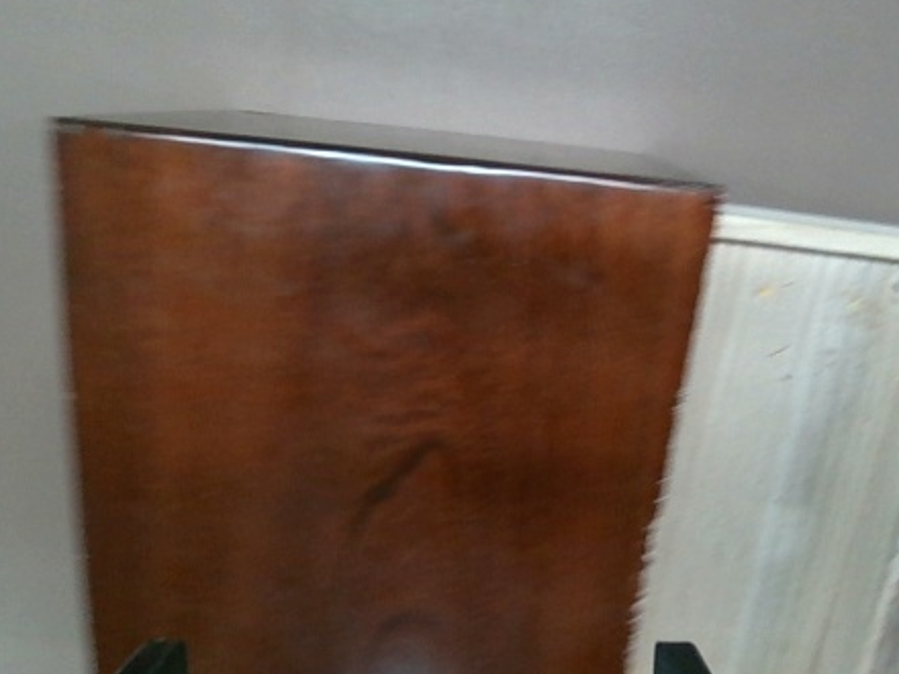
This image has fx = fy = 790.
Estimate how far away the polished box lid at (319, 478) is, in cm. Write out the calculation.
True size: about 25.2 cm
Edge pixels: (76, 451), (653, 515)
Size in the image = sqrt((653 - 76)^2 + (515 - 451)^2) = 581 px
Depth = focal length * true size / size in the image = 790 * 25.2 / 581 = 34.3 cm
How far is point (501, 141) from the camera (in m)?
0.482
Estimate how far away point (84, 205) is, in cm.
31.0
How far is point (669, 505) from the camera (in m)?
0.435
